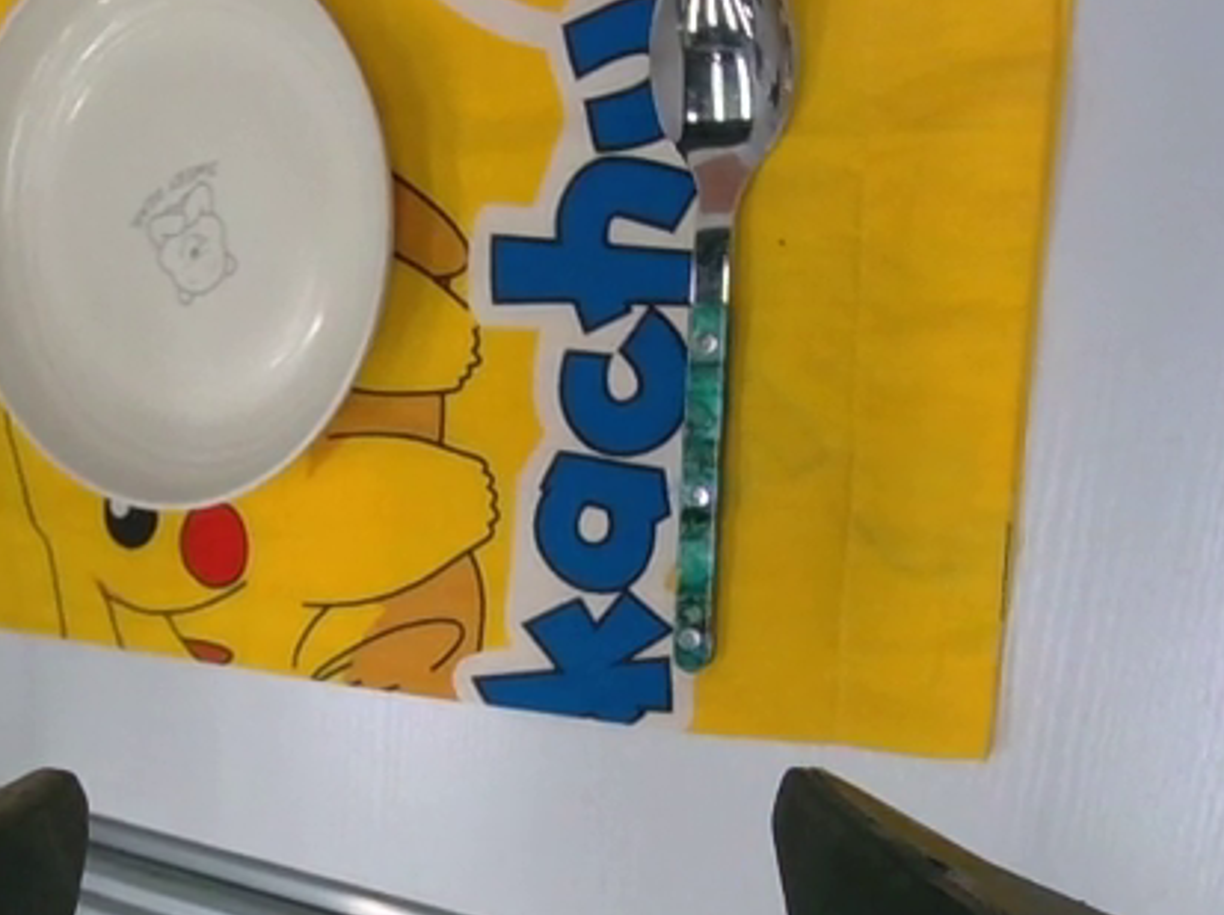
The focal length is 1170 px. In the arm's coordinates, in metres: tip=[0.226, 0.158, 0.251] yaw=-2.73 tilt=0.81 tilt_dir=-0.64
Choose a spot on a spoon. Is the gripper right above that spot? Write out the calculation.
Spoon: at (724, 54)
Going straight down, the gripper lands at: (793, 564)
Gap right in the image ≈ -0.021 m
Gap up in the image ≈ 0.142 m
Image right, in the arm's axes = (cos(yaw), sin(yaw)) = (cos(-2.73), sin(-2.73)) = (-0.916, -0.400)
Image up, in the arm's axes = (-sin(yaw), cos(yaw)) = (0.400, -0.916)
Move = gap right × image right + gap up × image up = -0.021 × (-0.916, -0.400) + 0.142 × (0.400, -0.916) = (0.076, -0.122) m
New position = tip + move = (0.226, 0.158) + (0.076, -0.122) = (0.302, 0.036) m
Length of the move = √(0.076² + (-0.122)²) = 0.144 m
Lined up (within 0.02 m)? 0.144 ≥ 0.02, so no
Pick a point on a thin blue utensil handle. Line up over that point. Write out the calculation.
Thin blue utensil handle: at (703, 436)
Going straight down, the gripper lands at: (793, 564)
Gap right in the image ≈ -0.027 m
Gap up in the image ≈ 0.038 m
Image right, in the arm's axes = (cos(yaw), sin(yaw)) = (cos(-2.73), sin(-2.73)) = (-0.916, -0.400)
Image up, in the arm's axes = (-sin(yaw), cos(yaw)) = (0.400, -0.916)
Move = gap right × image right + gap up × image up = -0.027 × (-0.916, -0.400) + 0.038 × (0.400, -0.916) = (0.040, -0.024) m
New position = tip + move = (0.226, 0.158) + (0.040, -0.024) = (0.266, 0.134) m
Length of the move = √(0.040² + (-0.024)²) = 0.047 m
Lined up to begin with (within 0.02 m)? 0.047 ≥ 0.02, so no
